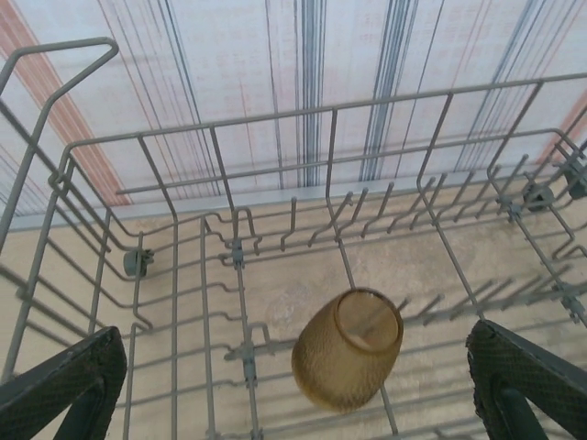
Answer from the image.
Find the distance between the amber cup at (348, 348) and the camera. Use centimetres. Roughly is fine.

23

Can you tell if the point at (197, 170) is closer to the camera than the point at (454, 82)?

No

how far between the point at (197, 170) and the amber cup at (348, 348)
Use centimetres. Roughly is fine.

32

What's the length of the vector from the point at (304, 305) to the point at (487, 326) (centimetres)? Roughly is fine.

30

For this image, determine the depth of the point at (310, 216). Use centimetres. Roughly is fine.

45

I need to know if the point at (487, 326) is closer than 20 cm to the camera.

Yes

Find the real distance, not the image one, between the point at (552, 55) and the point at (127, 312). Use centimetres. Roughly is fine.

54

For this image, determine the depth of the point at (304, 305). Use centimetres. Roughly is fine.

38

